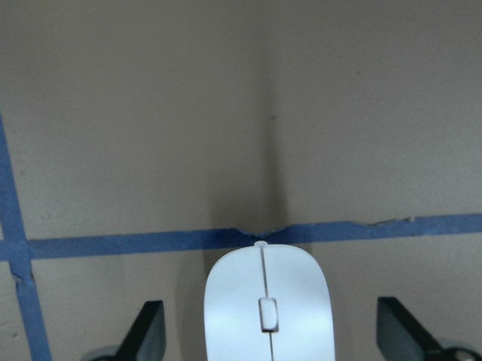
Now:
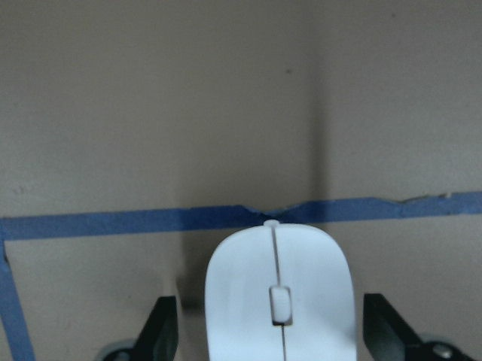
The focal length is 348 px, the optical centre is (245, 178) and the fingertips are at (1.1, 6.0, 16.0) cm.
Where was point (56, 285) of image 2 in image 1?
[74, 298]
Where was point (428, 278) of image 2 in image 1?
[399, 291]
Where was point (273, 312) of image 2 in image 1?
[262, 321]
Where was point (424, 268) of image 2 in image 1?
[395, 282]
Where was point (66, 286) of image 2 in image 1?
[83, 300]
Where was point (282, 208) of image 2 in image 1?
[269, 231]
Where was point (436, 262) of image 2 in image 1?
[405, 277]
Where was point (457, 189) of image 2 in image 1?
[419, 213]
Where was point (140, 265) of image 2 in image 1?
[147, 281]
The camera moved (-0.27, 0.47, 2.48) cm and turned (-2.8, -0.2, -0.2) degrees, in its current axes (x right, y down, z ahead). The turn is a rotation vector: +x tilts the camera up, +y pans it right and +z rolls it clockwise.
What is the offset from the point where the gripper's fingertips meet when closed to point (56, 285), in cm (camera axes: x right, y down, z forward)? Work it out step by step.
Match in image 1: (74, 298)
Lens distortion: small
With the camera's turn undone = (74, 298) rotated by (2.8, 0.2, 0.2) degrees = (78, 279)
Disparity in x = 78 - 56 = 22 px
Pixels from centre = 78 - 245 = -167 px
Depth = (focal length * move right - pixels from centre * move ahead) / disparity = (348 * (-0.27) - (-167) * 2.48) / 22 = (-93.96 - (-414.16)) / 22 = 320.2 / 22 = 14.6 cm
Right of the camera = (x - centre x) * depth / focal length = (56 - 245) * 14.6 / 348 = -7.9 cm
Down from the camera = (y - centre y) * depth / focal length = (285 - 178) * 14.6 / 348 = 4.5 cm
From the fingertips = (right, down, depth) - fingertips = (-7.9, 4.5, 14.6) - (1.1, 6.0, 16.0) = (-9.0, -1.5, -1.4) cm
Is that point where the fingertips would close? no
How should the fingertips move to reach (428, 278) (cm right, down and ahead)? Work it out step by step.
Match in image 1: (399, 291)
Lens distortion: small
With the camera's turn undone = (399, 291) rotated by (2.8, 0.2, 0.2) degrees = (398, 273)
Disparity in x = 398 - 428 = -30 px
Pixels from centre = 398 - 245 = 153 px
Depth = (focal length * move right - pixels from centre * move ahead) / disparity = (348 * (-0.27) - 153 * 2.48) / (-30) = (-93.96 - 379.44) / (-30) = -473.4 / (-30) = 15.8 cm
Right of the camera = (x - centre x) * depth / focal length = (428 - 245) * 15.8 / 348 = 8.3 cm
Down from the camera = (y - centre y) * depth / focal length = (278 - 178) * 15.8 / 348 = 4.5 cm
From the fingertips = (right, down, depth) - fingertips = (8.3, 4.5, 15.8) - (1.1, 6.0, 16.0) = (7.2, -1.5, -0.2) cm
Is that point where the fingertips would close? no
